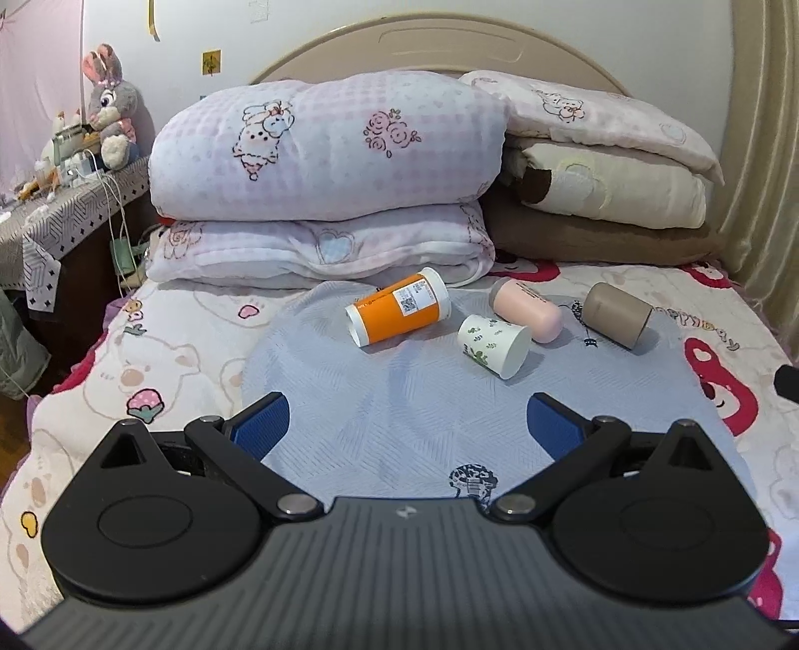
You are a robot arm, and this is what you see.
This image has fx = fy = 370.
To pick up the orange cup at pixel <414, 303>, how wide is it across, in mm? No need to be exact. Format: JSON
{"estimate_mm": 67}
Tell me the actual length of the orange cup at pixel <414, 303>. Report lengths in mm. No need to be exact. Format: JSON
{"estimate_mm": 139}
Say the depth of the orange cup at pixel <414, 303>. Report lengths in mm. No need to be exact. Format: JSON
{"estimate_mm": 501}
